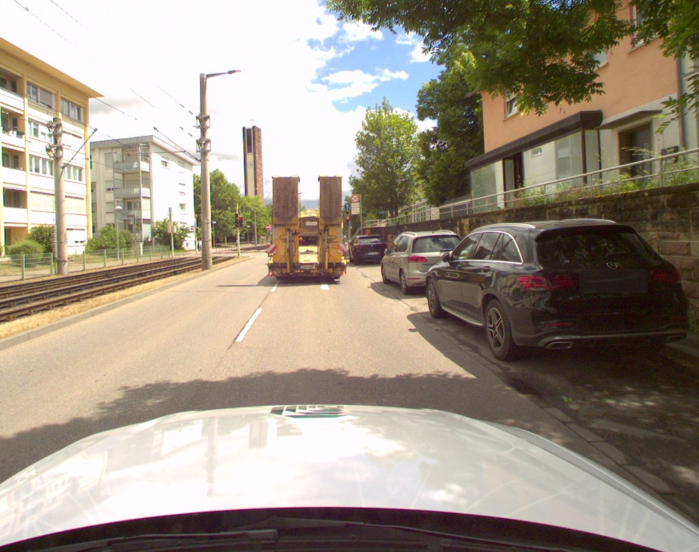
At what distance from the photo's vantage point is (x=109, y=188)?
5272cm

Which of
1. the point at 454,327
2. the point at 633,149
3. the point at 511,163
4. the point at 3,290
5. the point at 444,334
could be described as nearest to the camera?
the point at 444,334

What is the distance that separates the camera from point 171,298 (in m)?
11.1

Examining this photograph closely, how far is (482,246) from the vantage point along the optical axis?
6.39 meters

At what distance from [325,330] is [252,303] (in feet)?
11.5

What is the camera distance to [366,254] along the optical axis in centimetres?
2315

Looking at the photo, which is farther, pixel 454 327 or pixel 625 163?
pixel 625 163

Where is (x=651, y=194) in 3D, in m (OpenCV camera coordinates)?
(4.21, -1.16, 6.78)

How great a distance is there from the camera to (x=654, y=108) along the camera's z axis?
269cm

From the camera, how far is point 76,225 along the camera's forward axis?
115ft

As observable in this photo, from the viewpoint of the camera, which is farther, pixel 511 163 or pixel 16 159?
pixel 16 159

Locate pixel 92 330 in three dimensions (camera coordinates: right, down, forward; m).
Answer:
(-4.38, 0.91, 7.29)

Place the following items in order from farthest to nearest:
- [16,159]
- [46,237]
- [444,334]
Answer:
[16,159] → [46,237] → [444,334]

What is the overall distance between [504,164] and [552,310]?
49.8ft

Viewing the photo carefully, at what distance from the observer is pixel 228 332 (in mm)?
7205

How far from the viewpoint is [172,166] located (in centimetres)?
5549

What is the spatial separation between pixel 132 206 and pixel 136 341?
52.0m

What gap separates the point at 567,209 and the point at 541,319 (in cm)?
474

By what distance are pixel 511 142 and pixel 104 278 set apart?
18.4 metres

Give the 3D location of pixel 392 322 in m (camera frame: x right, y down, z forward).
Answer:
(0.70, 0.79, 8.18)

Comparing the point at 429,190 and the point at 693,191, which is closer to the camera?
the point at 693,191

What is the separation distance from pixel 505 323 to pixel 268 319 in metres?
4.47

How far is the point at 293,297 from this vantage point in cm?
1134
